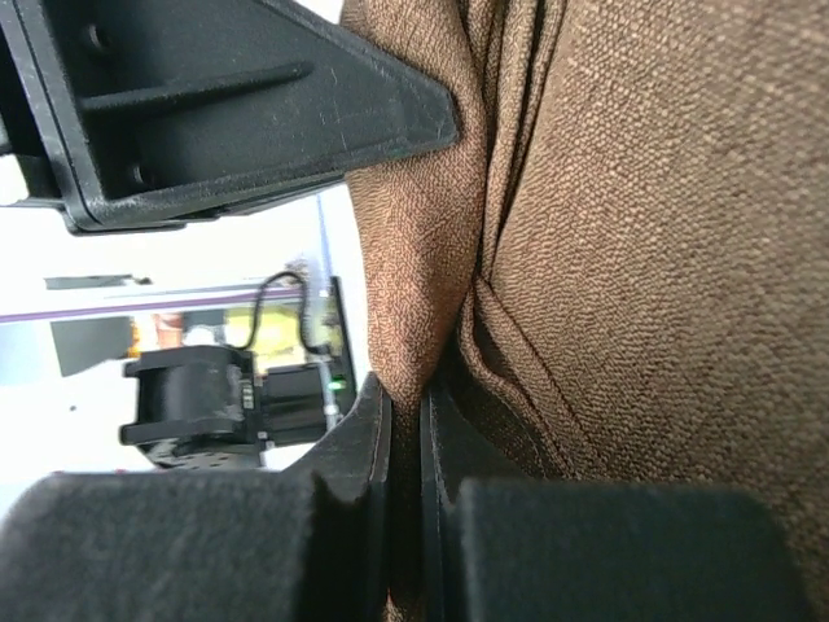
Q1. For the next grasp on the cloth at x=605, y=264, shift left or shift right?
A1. right

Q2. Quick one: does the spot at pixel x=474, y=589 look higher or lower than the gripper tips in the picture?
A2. lower

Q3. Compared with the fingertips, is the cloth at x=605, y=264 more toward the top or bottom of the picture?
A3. top

